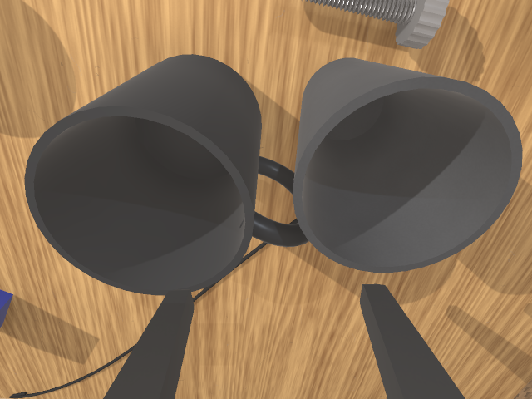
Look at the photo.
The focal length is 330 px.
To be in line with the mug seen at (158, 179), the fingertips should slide 69 mm left.
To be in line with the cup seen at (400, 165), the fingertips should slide 62 mm right.
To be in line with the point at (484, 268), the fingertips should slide 168 mm right.
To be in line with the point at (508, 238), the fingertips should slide 176 mm right.
